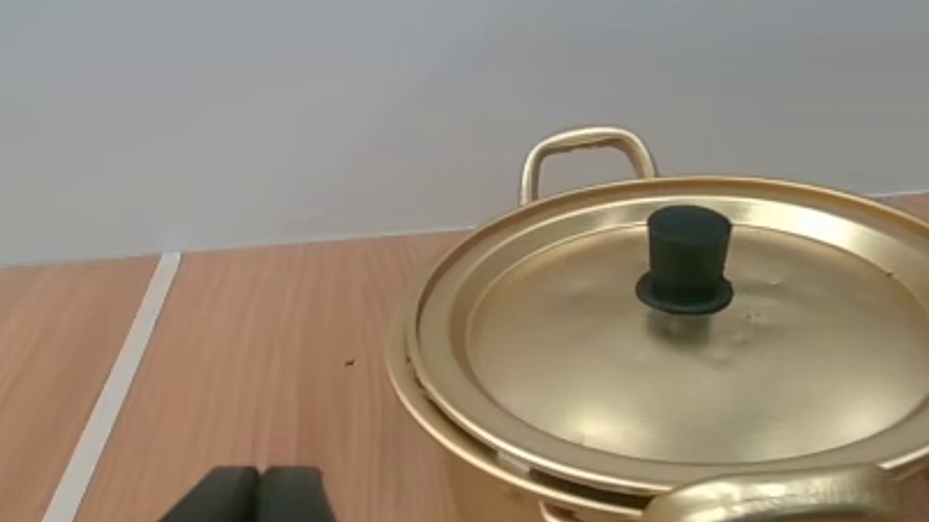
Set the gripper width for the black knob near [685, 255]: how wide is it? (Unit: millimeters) around 21 mm
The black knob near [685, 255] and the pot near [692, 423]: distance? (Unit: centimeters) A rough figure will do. around 5 cm
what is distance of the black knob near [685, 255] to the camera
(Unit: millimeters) around 254 mm
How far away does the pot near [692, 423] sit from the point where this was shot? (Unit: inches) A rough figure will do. around 9 in
